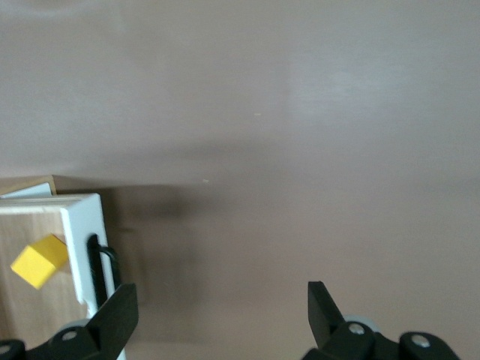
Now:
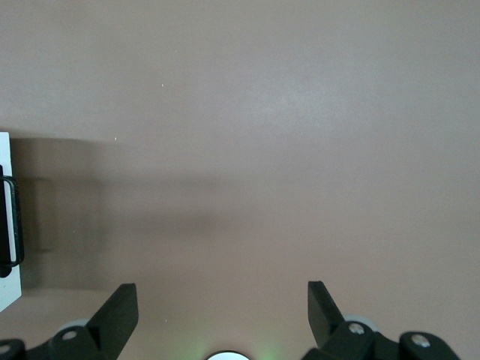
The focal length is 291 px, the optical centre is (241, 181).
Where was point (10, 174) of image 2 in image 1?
[105, 243]
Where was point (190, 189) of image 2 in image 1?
[296, 231]
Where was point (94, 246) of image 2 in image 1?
[189, 298]
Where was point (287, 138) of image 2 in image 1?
[415, 163]
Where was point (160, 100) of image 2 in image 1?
[256, 131]
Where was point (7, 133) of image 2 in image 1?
[96, 195]
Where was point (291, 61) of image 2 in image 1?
[419, 67]
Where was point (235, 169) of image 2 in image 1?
[350, 205]
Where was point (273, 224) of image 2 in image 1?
[398, 266]
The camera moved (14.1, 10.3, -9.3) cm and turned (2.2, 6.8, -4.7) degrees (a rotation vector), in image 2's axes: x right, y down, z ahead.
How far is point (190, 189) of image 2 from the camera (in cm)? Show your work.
In image 1: (296, 231)
Lens distortion: small
With the camera's turn undone = (296, 231) rotated by (-2.2, -6.8, 4.7) degrees = (256, 245)
Parallax in x = 256 - 190 = 66 px
Pixels from centre = 256 - 241 = 15 px
Depth = (focal length * move right - pixels from centre * move ahead) / parallax = (291 * 14.1 - 15 * (-9.3)) / 66 = (4103.1 - (-139.5)) / 66 = 4242.6 / 66 = 64.3 cm
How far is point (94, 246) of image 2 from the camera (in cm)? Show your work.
In image 1: (189, 298)
Lens distortion: small
With the camera's turn undone = (189, 298) rotated by (-2.2, -6.8, 4.7) degrees = (141, 309)
Parallax in y = 309 - 246 = 63 px
Pixels from centre = 309 - 181 = 128 px
Depth = (focal length * move down - pixels from centre * move ahead) / parallax = (291 * 10.3 - 128 * (-9.3)) / 63 = (2997.3 - (-1190.4)) / 63 = 4187.7 / 63 = 66.5 cm
